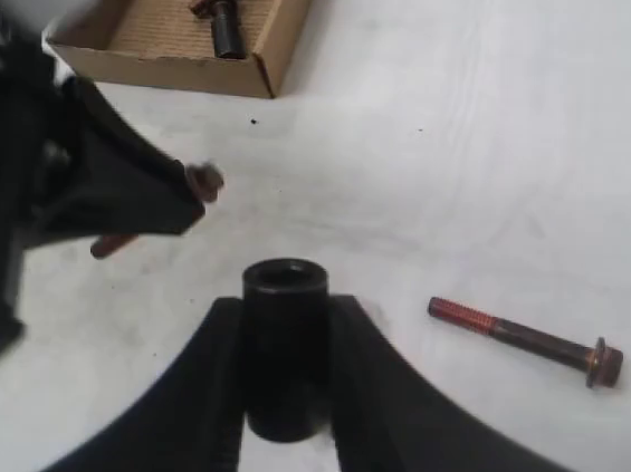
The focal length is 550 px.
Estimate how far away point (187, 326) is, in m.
0.29
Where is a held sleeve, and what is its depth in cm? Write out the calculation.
Location: (284, 356)
Opposite edges: (284, 258), (284, 442)
Size in pixels = 442 - 258 = 184 px
True size: about 3.7 cm
Depth = focal length * true size / size in pixels = 550 * 3.7 / 184 = 11.1 cm
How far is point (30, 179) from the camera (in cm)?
16.0
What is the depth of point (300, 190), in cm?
30.8
